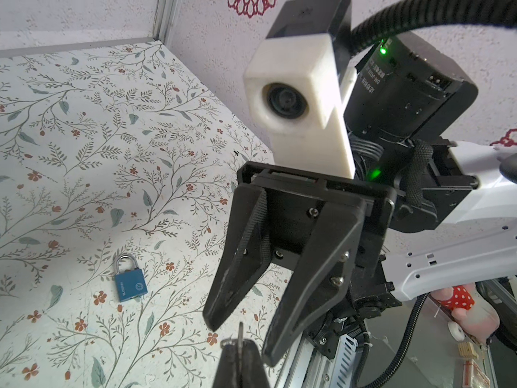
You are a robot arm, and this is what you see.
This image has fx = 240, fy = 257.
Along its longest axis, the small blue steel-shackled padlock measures 2.7 inches.
